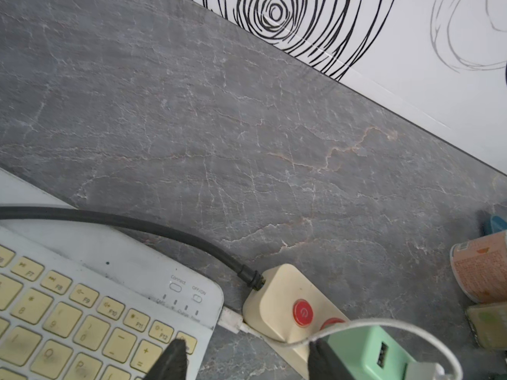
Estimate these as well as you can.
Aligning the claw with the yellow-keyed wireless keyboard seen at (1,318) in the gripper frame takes 13.0 centimetres left and 2.5 centimetres down.
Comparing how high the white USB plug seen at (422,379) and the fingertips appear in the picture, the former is lower.
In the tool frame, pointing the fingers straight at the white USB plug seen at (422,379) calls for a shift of 8.8 centimetres right and 4.7 centimetres down.
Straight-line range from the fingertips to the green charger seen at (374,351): 8.3 centimetres.
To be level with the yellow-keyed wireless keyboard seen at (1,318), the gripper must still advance 3.2 centimetres.
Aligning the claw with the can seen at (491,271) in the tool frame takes 27.6 centimetres right and 11.3 centimetres down.
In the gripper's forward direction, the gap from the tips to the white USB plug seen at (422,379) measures 1.6 centimetres.
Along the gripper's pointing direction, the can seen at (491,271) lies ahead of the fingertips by 16.6 centimetres.
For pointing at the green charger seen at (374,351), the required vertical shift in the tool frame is down.
